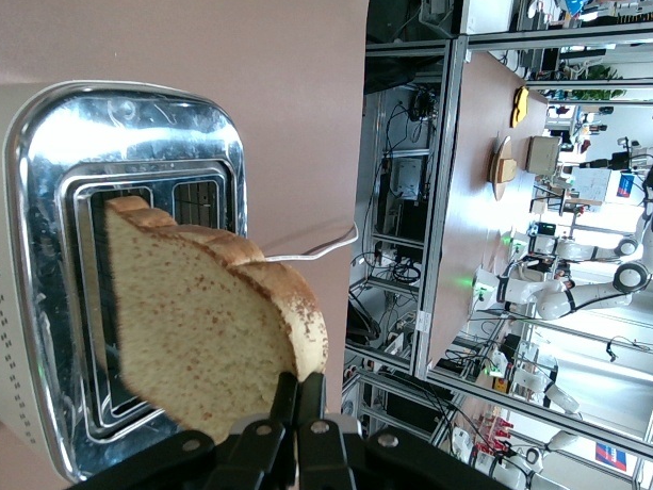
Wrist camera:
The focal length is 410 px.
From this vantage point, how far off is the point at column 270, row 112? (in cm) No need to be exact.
57 centimetres
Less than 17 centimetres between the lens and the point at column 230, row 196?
No
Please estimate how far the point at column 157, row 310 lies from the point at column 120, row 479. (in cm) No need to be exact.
11 centimetres
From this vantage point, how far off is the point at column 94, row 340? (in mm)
229 millimetres
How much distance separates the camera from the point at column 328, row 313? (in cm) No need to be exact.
81 centimetres
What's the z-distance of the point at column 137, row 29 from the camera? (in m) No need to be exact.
0.40 metres
